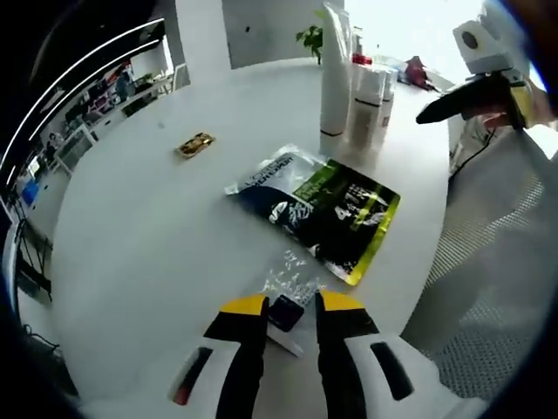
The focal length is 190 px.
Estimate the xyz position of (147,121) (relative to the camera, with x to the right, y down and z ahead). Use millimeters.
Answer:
(-464, -300, 454)

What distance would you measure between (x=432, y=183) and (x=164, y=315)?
33.9 cm

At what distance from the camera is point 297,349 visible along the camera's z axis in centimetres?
10.1

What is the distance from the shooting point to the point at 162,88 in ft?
7.898

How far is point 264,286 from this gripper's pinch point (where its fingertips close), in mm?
17

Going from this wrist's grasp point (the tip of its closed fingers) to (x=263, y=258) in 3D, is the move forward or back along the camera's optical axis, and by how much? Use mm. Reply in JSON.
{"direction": "forward", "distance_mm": 24}

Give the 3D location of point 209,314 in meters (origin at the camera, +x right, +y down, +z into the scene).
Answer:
(-0.057, 0.082, 0.120)

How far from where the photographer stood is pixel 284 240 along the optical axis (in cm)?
15.7

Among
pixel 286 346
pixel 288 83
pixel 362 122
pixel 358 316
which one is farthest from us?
pixel 288 83

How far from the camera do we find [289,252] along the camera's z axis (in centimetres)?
15.0

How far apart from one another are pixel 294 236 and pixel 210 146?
209 millimetres

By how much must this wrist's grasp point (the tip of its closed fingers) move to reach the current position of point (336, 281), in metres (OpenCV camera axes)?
(0.044, 0.005, 0.006)

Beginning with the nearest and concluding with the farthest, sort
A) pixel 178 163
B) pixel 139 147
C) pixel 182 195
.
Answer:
pixel 182 195 < pixel 178 163 < pixel 139 147

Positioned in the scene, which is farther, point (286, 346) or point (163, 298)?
point (163, 298)

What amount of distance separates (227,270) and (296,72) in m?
0.805

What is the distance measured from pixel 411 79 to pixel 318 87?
0.765m

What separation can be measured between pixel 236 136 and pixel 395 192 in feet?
0.802

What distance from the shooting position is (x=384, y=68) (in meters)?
0.136

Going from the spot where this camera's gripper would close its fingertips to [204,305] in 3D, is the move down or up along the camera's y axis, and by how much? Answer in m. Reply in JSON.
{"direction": "down", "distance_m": 0.026}

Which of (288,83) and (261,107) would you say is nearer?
(261,107)

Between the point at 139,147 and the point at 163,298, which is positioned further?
the point at 139,147

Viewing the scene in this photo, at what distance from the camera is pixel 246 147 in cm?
25.3

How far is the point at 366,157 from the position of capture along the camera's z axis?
223mm

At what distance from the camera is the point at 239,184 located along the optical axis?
0.203 meters

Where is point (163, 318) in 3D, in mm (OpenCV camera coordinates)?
(-104, 94, 115)

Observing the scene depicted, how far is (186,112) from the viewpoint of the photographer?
41.7 cm

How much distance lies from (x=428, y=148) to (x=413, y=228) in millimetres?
203
